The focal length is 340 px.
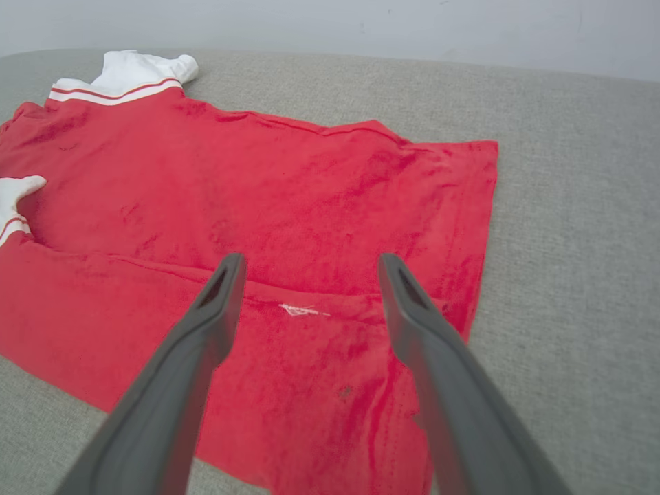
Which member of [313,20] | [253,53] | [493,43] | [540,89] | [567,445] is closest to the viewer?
[567,445]

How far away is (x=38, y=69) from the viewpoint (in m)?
0.422

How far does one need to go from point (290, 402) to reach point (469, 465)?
0.117 m

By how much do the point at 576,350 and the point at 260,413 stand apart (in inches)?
6.10

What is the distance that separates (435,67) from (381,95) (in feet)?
0.227

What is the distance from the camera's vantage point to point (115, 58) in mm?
357

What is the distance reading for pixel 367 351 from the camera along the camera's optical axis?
0.170 m

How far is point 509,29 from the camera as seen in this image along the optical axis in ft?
1.430

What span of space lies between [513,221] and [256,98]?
0.775ft

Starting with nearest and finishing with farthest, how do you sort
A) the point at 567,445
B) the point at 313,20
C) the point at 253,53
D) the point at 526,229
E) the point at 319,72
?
the point at 567,445
the point at 526,229
the point at 319,72
the point at 253,53
the point at 313,20

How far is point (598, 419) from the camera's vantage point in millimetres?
152

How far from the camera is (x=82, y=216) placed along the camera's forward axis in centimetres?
23.8

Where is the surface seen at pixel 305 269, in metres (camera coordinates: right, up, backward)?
(-0.015, -0.013, -0.197)

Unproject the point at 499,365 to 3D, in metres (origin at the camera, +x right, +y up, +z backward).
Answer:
(0.081, -0.057, -0.165)

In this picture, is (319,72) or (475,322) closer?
(475,322)

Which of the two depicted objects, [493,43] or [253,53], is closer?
[253,53]

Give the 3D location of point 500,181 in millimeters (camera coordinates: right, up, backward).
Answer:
(110, 43, -224)

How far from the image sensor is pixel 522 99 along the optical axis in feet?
0.895

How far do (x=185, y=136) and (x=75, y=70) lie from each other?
276 millimetres

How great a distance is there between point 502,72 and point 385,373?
0.933 feet

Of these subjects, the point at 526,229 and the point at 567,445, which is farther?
the point at 526,229

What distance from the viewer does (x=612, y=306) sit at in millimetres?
177

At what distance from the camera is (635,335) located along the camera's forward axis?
16.9 centimetres
